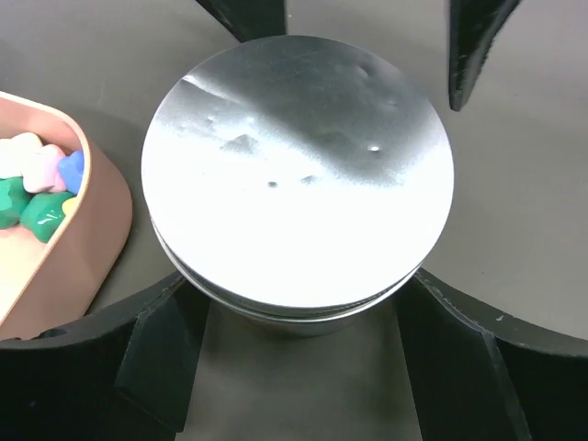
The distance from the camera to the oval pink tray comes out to 4.7 in.
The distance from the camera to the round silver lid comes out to 3.6 in.
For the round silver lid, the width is 3.1 in.
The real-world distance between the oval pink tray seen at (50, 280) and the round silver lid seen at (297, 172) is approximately 3.7 in.
